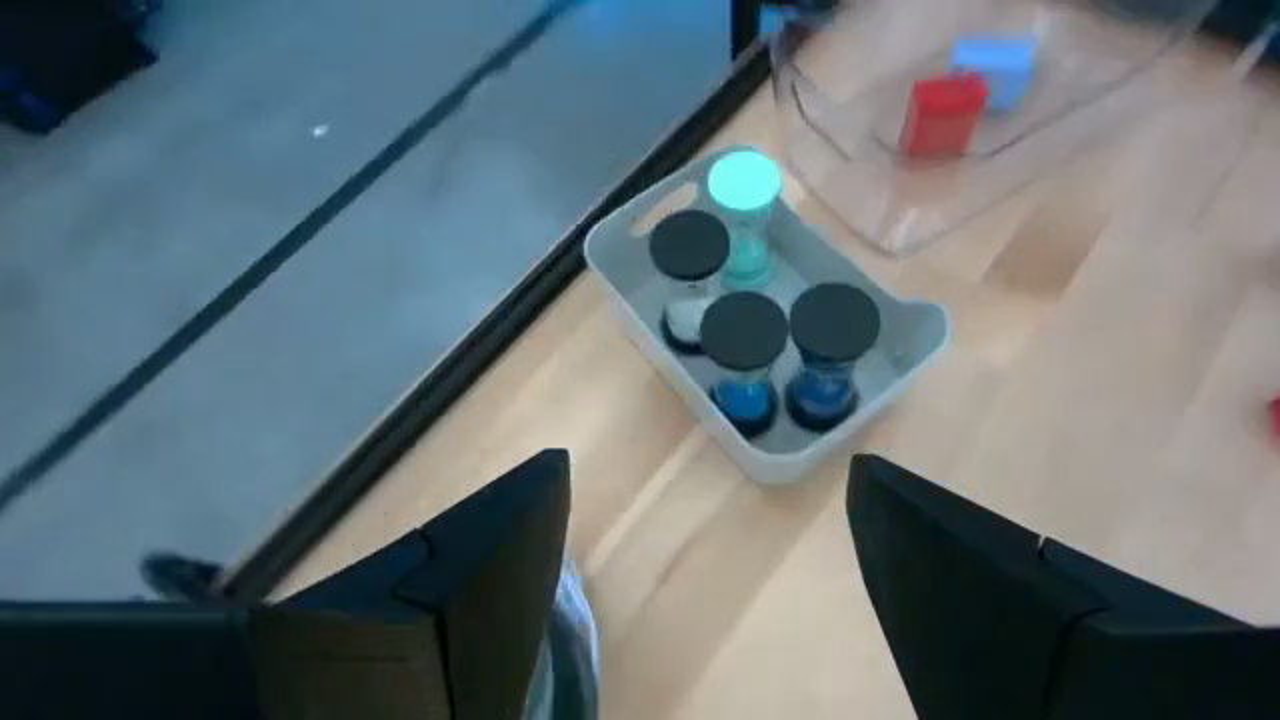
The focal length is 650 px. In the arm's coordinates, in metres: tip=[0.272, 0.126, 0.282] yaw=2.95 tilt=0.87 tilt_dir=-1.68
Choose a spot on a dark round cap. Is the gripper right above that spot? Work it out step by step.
Dark round cap: pixel (745, 321)
Where the gripper would land: (716, 658)
Offset right in the picture: about 0.023 m
Offset up in the picture: about 0.153 m
Picture right, in the arm's axes = (cos(yaw), sin(yaw)) = (cos(2.95), sin(2.95)) = (-0.982, 0.190)
Picture up, in the arm's axes = (-sin(yaw), cos(yaw)) = (-0.190, -0.982)
Move = offset right * picture right + offset up * picture up = 0.023 * (-0.982, 0.190) + 0.153 * (-0.190, -0.982) = (-0.052, -0.146) m
Target = tip + move = (0.272, 0.126) + (-0.052, -0.146) = (0.220, -0.020) m
Distance to move = sqrt((-0.052)^2 + (-0.146)^2) = 0.155 m
Lined up (within 0.02 m)? 0.155 >= 0.02, so no
